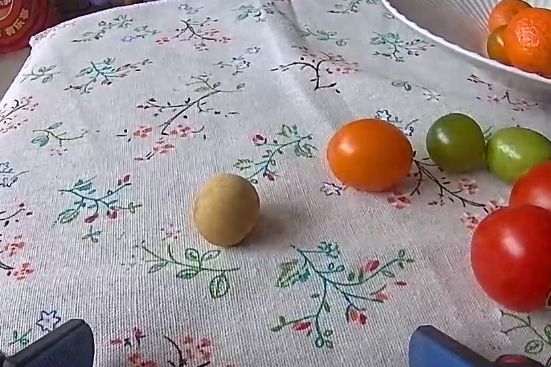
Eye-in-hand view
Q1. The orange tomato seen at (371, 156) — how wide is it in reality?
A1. 35 millimetres.

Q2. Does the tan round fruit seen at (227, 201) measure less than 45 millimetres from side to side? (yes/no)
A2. Yes.

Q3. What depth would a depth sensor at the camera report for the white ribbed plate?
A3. 310 millimetres.

